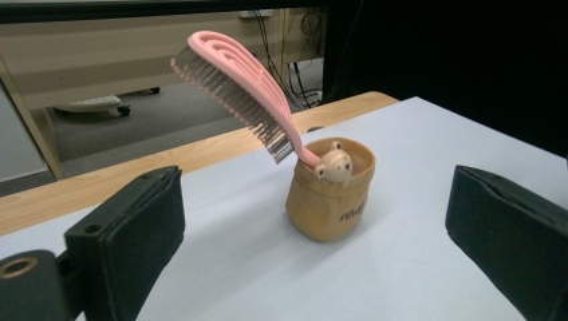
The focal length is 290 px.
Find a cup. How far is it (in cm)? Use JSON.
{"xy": [326, 203], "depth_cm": 26.3}
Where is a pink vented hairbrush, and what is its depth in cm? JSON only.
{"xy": [213, 63], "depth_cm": 17.8}
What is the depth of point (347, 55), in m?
1.429
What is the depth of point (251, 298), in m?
0.240
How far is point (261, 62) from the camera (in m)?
1.561
